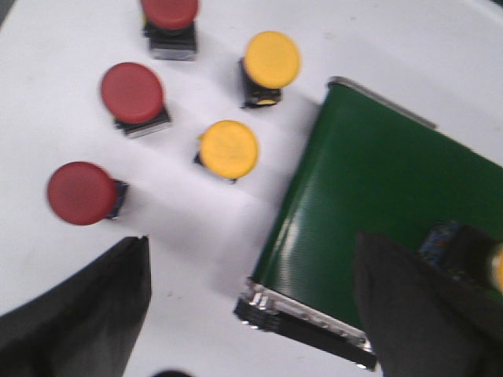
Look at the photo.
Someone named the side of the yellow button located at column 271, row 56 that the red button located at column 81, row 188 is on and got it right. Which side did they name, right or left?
left
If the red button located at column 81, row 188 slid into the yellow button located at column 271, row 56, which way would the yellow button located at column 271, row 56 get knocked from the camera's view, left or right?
right
